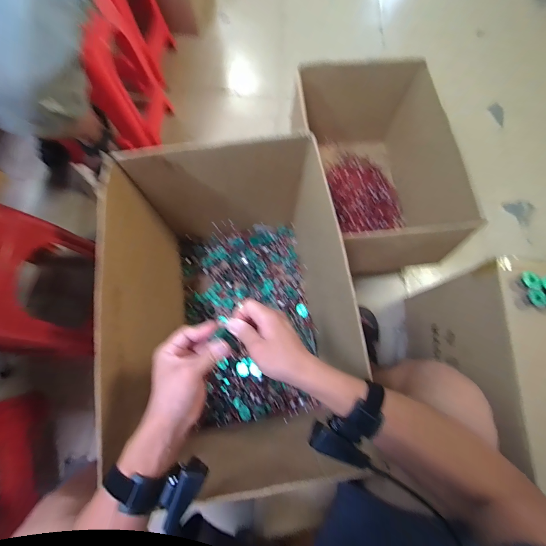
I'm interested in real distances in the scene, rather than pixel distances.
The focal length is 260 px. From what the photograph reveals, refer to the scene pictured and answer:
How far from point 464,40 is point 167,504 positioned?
2.28m

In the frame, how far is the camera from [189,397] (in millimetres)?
317

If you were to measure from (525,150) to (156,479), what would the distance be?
1.76m

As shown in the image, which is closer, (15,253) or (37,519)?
(37,519)

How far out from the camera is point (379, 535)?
1.248 ft

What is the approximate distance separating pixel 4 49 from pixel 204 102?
1.29m

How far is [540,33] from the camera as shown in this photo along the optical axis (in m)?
1.35

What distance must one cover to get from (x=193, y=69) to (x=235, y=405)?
5.580ft

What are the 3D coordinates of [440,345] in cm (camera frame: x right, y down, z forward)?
(45.1, 19.6, 70.7)

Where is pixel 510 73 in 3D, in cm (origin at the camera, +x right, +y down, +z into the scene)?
(118.9, -99.8, 131.3)

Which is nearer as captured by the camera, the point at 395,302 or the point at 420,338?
the point at 420,338

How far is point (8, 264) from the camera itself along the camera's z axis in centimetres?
52.7

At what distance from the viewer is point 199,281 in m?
0.94

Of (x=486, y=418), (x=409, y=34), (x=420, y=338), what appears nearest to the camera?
(x=486, y=418)

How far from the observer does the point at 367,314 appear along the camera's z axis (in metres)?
0.91

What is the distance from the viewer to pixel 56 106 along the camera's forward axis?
51.7cm

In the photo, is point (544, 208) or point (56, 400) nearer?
point (56, 400)

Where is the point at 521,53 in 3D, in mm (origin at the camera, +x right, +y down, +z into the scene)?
(1263, -1117, 1334)

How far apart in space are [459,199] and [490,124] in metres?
1.04

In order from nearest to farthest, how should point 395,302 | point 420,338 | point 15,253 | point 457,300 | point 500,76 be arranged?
1. point 15,253
2. point 457,300
3. point 420,338
4. point 395,302
5. point 500,76

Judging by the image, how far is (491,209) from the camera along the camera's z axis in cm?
132.0

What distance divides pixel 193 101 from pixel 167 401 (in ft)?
5.77

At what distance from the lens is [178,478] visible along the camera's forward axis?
0.31m
